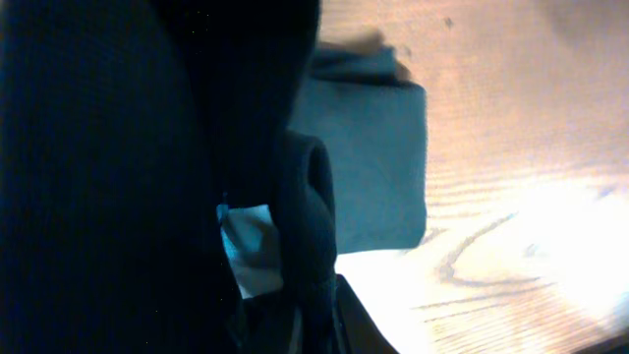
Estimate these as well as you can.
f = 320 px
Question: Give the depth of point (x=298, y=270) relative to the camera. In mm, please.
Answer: 81 mm

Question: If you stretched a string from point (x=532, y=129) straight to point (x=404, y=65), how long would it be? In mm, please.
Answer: 138 mm

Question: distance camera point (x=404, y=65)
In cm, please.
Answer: 23.0 cm

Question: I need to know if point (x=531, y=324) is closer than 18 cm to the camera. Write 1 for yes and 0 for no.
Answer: 0

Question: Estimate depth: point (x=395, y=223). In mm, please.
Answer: 211 mm

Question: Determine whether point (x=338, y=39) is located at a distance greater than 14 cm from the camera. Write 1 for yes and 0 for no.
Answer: 1

